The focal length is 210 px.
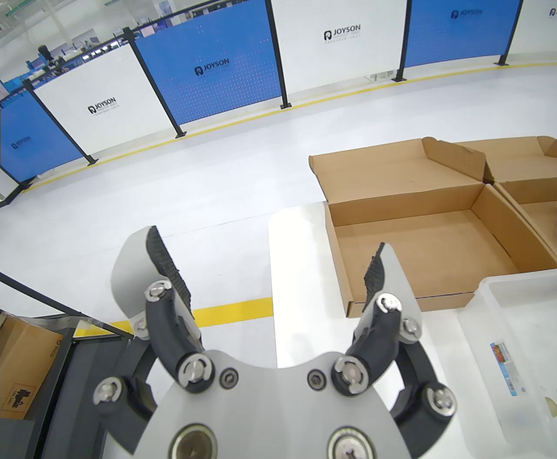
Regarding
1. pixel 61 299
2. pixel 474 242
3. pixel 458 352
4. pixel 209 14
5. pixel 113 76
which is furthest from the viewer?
pixel 113 76

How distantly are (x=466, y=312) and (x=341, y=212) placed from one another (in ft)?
0.86

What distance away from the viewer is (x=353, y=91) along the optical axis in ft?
7.93

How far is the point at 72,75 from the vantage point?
6.692 feet

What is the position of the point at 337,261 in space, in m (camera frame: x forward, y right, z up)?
(0.348, 0.113, -0.047)

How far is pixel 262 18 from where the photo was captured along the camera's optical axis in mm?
1871

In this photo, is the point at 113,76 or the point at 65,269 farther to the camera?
the point at 113,76

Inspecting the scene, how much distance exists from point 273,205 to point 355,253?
3.611 feet

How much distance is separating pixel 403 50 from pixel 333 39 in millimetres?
819

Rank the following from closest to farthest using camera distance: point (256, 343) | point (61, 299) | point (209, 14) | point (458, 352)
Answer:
point (458, 352) < point (256, 343) < point (61, 299) < point (209, 14)

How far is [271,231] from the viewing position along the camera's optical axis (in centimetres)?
49.8

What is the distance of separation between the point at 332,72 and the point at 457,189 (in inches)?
100.77

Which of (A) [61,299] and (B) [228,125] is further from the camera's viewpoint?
(B) [228,125]

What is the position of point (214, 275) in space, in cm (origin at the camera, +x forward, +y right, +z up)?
(122.7, -32.2, -24.6)

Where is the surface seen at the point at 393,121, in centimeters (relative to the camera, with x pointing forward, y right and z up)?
(179.7, 110.3, 99.8)

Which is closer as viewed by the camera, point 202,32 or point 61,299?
point 61,299

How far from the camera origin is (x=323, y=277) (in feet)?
1.32

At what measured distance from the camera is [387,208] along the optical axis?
0.42 m

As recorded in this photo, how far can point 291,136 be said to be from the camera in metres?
2.02

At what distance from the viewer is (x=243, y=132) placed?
2305 mm

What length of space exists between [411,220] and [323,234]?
18.7 cm

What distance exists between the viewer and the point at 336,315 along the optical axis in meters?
0.35

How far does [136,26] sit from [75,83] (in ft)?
3.14
